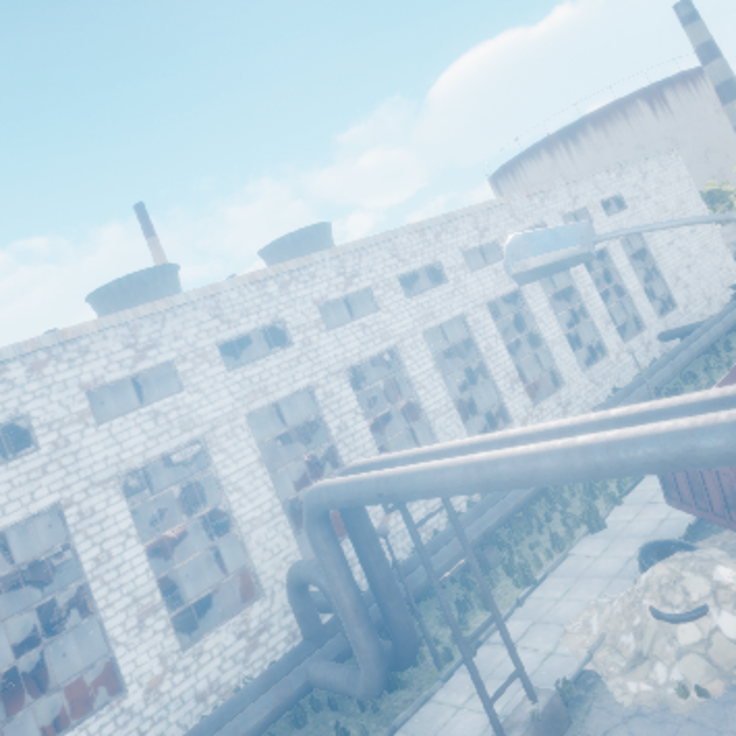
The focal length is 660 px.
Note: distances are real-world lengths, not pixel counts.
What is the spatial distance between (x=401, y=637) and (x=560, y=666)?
10.7 ft

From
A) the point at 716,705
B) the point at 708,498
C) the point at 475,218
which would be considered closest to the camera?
the point at 716,705

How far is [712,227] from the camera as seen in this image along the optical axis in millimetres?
47399

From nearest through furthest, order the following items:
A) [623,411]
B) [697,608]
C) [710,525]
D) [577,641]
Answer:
1. [623,411]
2. [697,608]
3. [577,641]
4. [710,525]

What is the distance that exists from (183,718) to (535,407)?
61.6ft

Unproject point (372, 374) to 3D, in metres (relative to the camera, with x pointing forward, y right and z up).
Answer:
(49.51, 0.13, -0.12)

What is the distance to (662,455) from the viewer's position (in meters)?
8.23

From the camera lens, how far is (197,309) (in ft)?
71.2

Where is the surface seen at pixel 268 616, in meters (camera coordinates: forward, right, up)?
(21.13, -3.07, -7.20)

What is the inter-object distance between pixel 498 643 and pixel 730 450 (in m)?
10.7

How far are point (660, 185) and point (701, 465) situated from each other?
41.9 metres

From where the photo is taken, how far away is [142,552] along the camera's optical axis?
19166mm

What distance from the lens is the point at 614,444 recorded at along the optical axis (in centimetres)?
870

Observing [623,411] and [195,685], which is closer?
[623,411]

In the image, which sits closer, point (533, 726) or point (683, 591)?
point (533, 726)

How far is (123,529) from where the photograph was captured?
1897cm

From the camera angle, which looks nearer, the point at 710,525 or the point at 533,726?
the point at 533,726

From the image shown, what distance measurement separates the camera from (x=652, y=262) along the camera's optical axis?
135ft

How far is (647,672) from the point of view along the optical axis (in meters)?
13.7

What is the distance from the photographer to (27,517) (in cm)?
1767

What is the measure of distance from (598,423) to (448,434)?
1752 cm

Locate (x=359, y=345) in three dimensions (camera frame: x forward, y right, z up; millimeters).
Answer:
(25570, -398, 1026)

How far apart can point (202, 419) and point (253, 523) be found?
3565 millimetres
